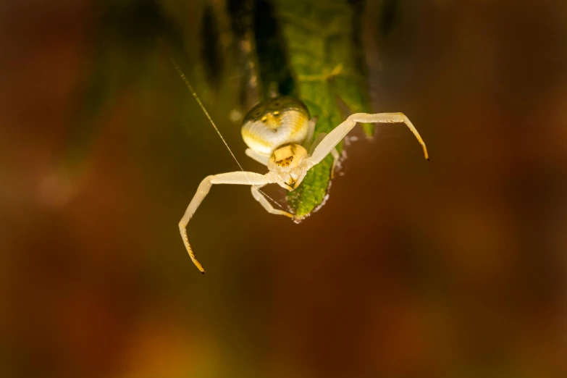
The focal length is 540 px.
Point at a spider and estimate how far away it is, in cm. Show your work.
Location: (283, 150)
Endpoints: (179, 222), (402, 114)
Apparent size = √((402 - 179)² + (222 - 114)²) = 248 px
Real size ≈ 2.0 cm
Depth = focal length × real size / apparent size = 540 × 2.0 / 248 = 4.4 cm
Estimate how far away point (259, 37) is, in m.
0.038
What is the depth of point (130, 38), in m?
0.043
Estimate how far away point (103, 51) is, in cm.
4.2
